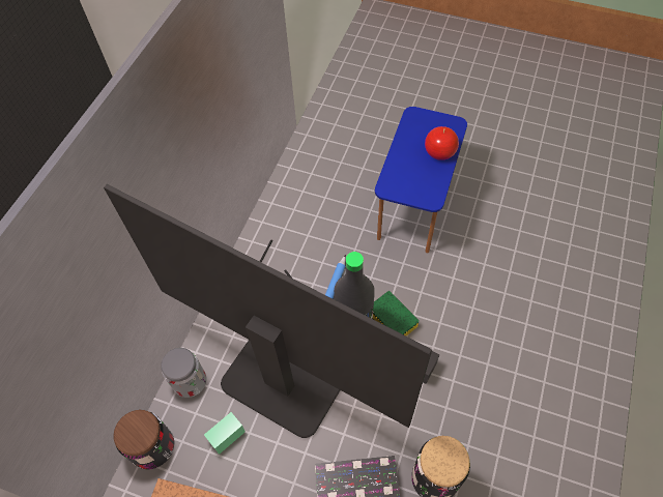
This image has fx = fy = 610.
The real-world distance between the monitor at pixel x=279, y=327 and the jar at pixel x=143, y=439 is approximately 13.0in.
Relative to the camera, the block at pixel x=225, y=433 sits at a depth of 45.3in.
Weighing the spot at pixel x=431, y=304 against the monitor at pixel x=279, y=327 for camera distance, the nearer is the monitor at pixel x=279, y=327.
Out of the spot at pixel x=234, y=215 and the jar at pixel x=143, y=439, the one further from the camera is the spot at pixel x=234, y=215.
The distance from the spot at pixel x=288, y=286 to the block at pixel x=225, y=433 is 17.6in.
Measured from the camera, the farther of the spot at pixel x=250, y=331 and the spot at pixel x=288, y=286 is the spot at pixel x=250, y=331.
